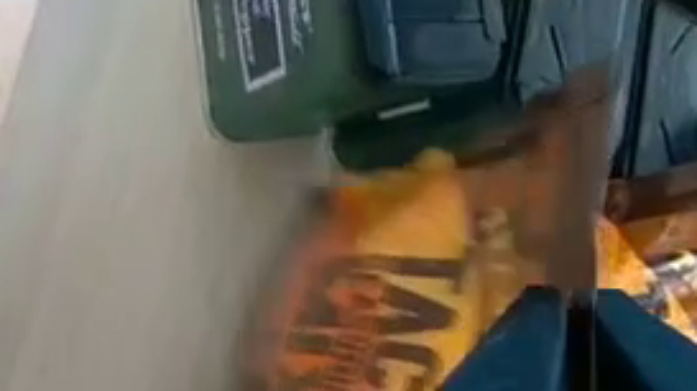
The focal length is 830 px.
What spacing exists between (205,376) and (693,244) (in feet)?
0.39

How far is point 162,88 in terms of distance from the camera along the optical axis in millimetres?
209

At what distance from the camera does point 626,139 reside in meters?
0.17

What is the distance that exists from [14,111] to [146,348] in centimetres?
6.1

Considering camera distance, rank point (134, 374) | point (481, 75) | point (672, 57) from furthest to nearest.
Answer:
1. point (134, 374)
2. point (672, 57)
3. point (481, 75)

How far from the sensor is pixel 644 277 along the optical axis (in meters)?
0.16

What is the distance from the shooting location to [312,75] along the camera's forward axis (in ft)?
0.52

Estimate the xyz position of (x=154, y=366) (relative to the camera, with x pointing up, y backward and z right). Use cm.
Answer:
(-4.0, -20.4, -4.4)

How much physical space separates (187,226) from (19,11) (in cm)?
17.0

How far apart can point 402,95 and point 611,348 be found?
0.254ft

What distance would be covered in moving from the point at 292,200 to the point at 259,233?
0.040ft

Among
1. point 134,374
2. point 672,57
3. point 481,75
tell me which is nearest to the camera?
point 481,75

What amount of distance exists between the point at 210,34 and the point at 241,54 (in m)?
0.02

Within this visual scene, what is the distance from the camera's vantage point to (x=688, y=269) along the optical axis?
0.505 ft

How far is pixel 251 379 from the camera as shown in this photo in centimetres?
21.4

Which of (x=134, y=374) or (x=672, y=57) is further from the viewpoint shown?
(x=134, y=374)

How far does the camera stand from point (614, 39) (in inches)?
6.40

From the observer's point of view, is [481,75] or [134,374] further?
[134,374]

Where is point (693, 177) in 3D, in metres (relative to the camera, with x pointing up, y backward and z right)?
(0.003, -0.154, 0.068)

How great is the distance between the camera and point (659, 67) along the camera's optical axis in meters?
0.17

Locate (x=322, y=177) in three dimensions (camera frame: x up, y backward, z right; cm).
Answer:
(0.5, -22.6, -0.6)

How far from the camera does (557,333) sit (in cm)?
8.7
